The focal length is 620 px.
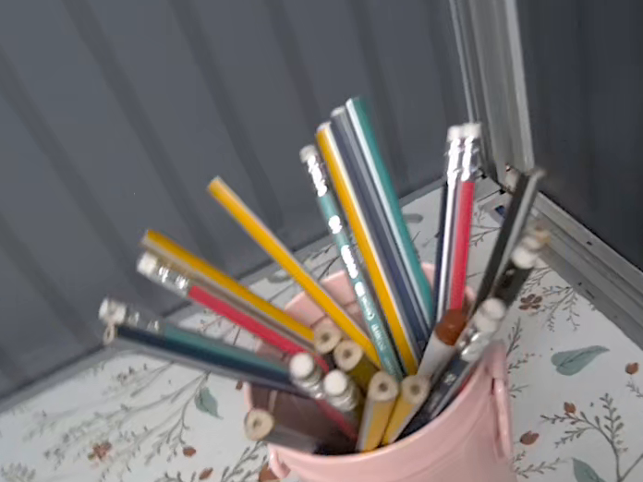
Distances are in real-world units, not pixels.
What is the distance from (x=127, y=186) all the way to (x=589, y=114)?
32.6 cm

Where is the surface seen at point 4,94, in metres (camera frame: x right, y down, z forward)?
(-0.187, -0.078, 0.437)

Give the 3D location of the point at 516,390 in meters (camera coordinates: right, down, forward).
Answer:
(0.110, 0.078, 0.329)

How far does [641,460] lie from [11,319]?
1.446ft

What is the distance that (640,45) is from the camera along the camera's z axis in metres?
0.342

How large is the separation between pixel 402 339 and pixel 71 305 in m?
0.339

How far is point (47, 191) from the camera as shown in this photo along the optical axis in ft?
1.534

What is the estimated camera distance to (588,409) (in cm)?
30.3

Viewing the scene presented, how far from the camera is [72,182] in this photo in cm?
47.0

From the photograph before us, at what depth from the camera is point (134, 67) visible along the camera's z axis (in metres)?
0.451

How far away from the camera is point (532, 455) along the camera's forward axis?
0.294 metres

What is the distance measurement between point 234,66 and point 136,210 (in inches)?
4.72

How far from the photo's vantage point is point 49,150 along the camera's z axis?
45.7cm

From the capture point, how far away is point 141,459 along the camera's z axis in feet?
1.295

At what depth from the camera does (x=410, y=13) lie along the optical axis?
486mm

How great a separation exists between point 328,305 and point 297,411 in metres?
0.043

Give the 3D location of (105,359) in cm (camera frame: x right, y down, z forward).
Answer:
(-15.4, 8.6, 48.6)
